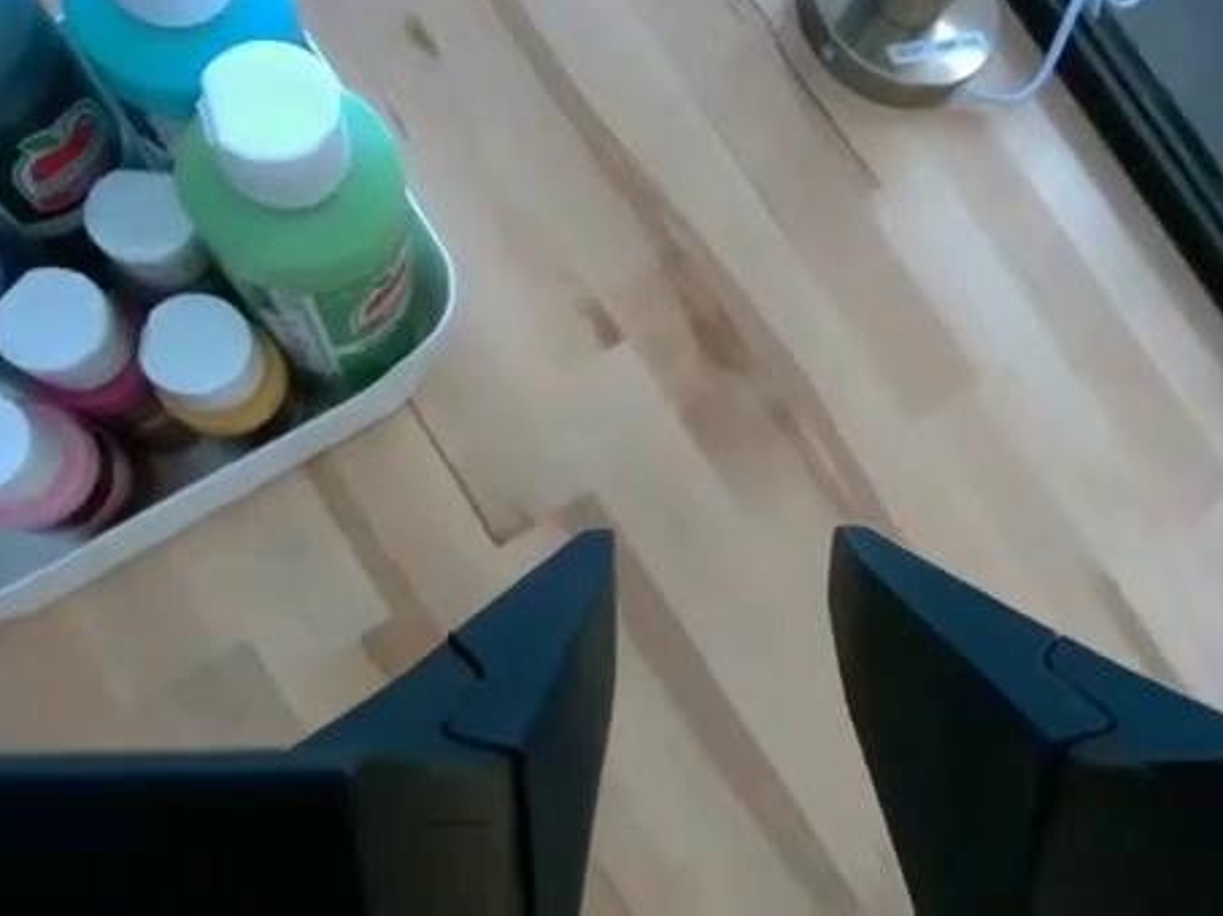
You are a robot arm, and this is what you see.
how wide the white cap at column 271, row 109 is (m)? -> 0.026 m
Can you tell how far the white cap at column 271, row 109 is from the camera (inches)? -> 6.8 in
